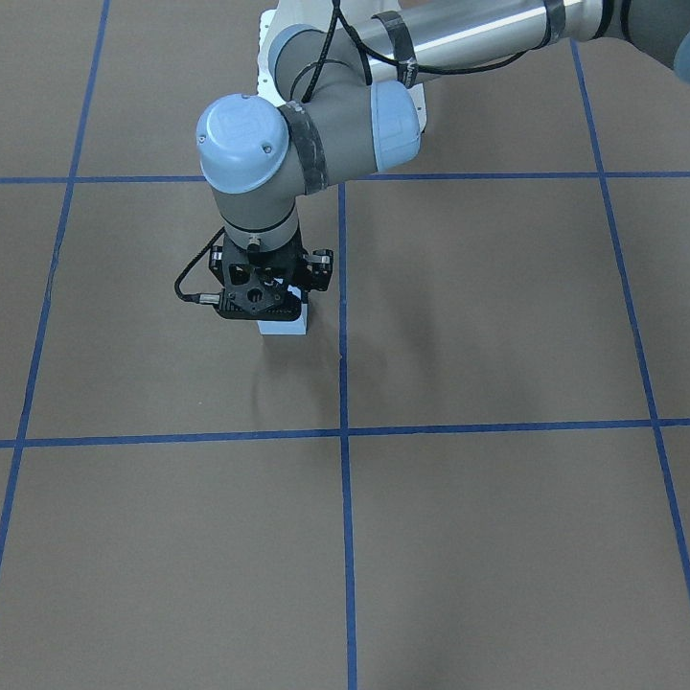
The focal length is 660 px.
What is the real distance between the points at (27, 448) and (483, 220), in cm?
68.1
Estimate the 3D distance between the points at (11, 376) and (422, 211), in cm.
59.7
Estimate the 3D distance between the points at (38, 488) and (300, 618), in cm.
34.8
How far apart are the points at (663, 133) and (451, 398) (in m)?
0.58
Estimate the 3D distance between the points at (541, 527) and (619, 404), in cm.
20.0
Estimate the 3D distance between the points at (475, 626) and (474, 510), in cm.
13.0
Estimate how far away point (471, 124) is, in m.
1.06
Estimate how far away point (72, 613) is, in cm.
73.3
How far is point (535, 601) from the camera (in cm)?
76.0
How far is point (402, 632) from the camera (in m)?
0.74
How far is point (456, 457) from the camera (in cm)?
82.3
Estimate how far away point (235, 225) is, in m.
0.63
